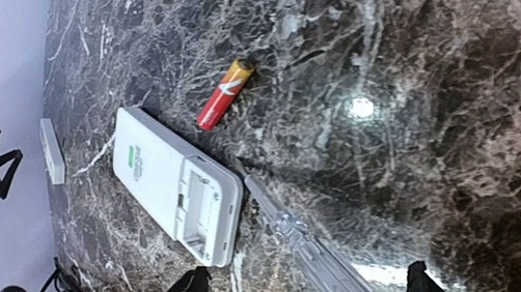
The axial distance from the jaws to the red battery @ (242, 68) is 9.1 cm.
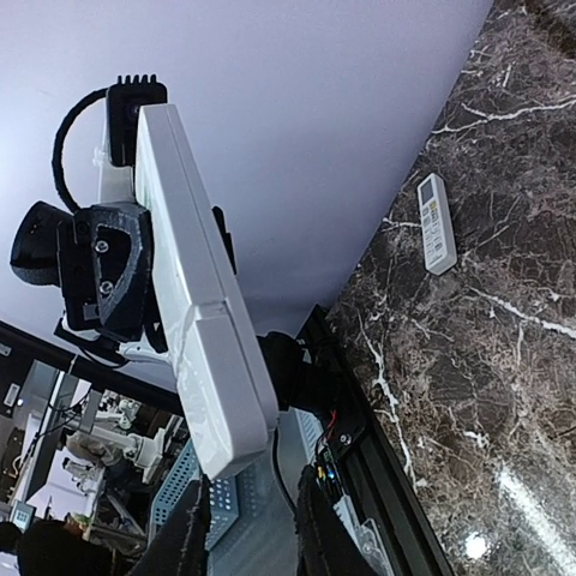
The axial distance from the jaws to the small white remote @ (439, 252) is 34.0 cm.
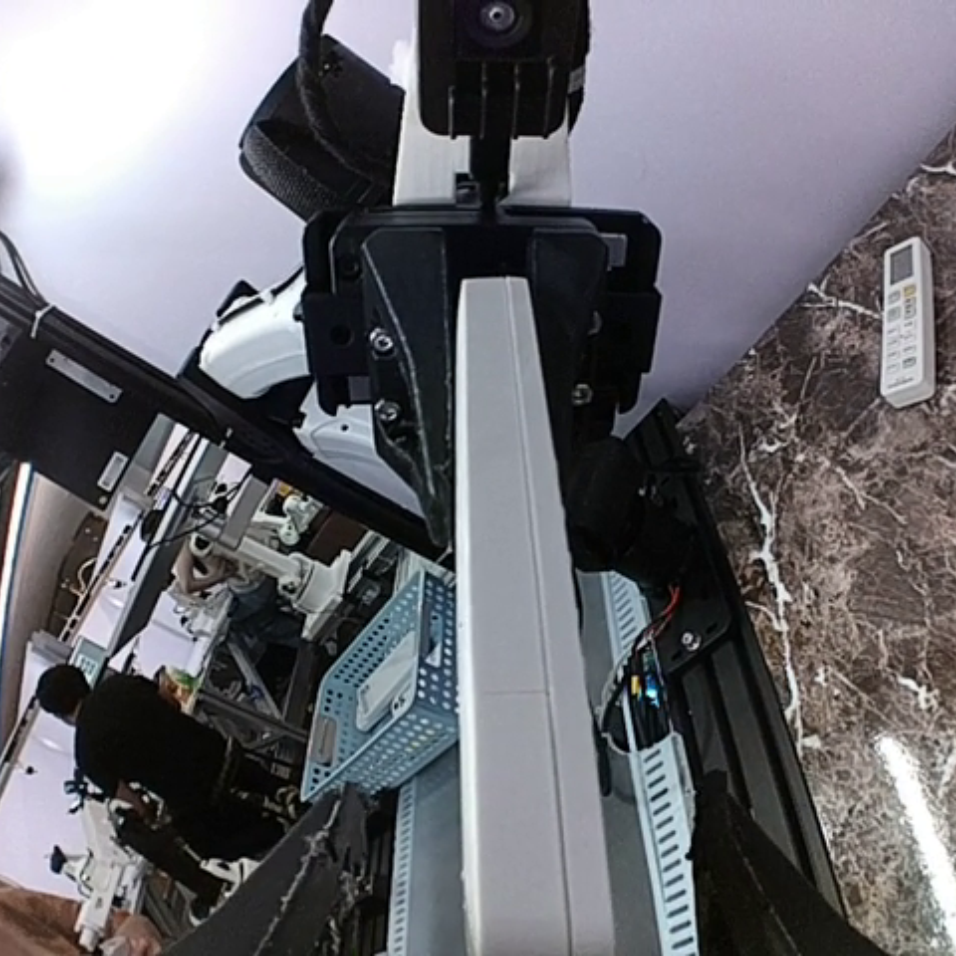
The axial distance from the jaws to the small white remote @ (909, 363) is 33.9 cm.
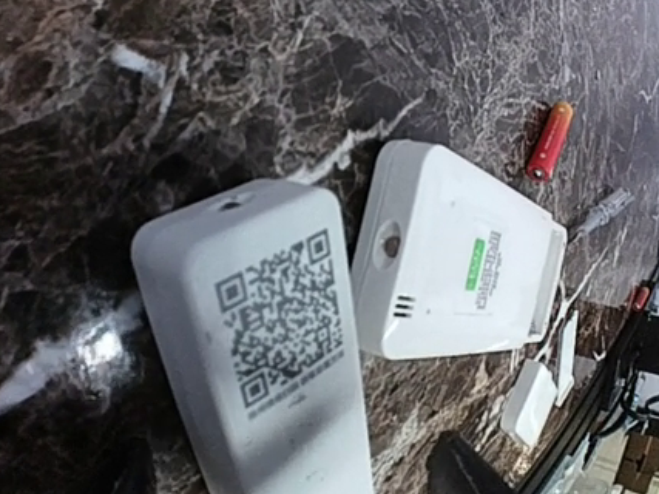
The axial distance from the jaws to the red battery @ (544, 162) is 12.3 cm.
